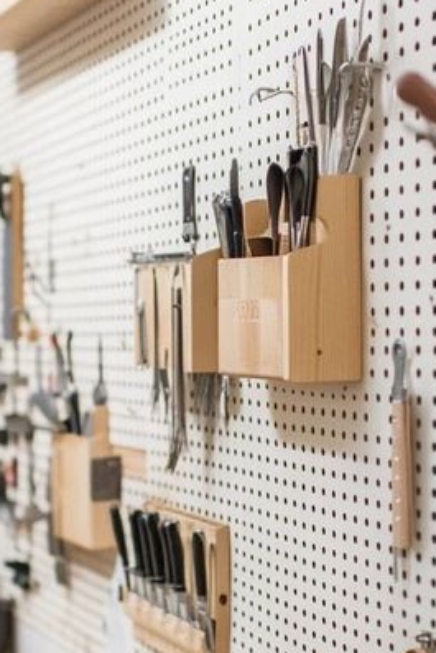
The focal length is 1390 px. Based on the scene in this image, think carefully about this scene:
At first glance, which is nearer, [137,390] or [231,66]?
[231,66]

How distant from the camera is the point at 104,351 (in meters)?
2.44

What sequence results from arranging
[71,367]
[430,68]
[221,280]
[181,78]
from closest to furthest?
[430,68] → [221,280] → [181,78] → [71,367]

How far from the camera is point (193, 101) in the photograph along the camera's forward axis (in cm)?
205

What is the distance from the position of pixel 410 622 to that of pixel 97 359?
3.61 feet

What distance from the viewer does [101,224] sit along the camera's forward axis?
246 cm

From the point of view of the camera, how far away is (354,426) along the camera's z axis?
1.60 meters

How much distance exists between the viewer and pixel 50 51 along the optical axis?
8.92ft

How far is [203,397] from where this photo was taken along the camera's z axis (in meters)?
2.01

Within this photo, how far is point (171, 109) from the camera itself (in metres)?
2.13

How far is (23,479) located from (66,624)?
0.39 meters

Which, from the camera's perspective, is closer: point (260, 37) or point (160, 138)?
point (260, 37)

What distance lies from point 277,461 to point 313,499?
0.11 metres

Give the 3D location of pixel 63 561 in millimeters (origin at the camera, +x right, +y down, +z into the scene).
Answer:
(-294, 448, 2644)

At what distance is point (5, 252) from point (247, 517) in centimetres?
126

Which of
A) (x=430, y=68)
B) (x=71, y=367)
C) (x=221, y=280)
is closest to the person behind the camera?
(x=430, y=68)

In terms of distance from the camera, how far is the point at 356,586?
159 cm

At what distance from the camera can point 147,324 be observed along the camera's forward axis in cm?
211

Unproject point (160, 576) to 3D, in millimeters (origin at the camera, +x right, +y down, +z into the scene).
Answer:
(-87, 378, 2098)

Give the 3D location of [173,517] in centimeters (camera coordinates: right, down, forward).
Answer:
(-7, 28, 207)

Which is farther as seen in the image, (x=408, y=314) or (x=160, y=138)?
(x=160, y=138)

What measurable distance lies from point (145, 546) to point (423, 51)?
0.97m

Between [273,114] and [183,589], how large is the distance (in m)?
0.71
